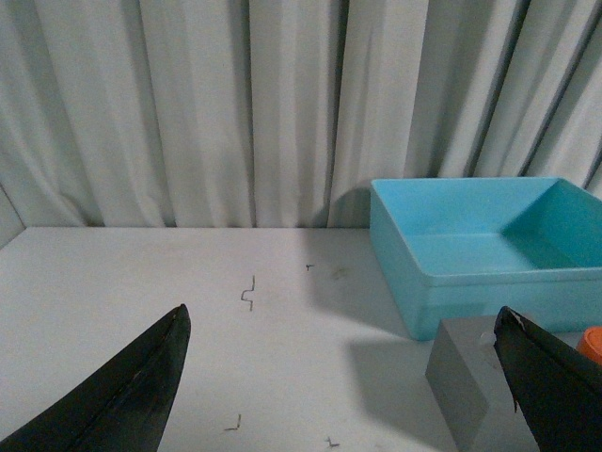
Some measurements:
To set a sponge in the same half of the image as the round-recess cube at pixel (462,378), should the robot put it in the right or left half?

right

If the blue box at pixel (414,263) were pushed sideways toward the image's nearest edge, would it go right or left?

right

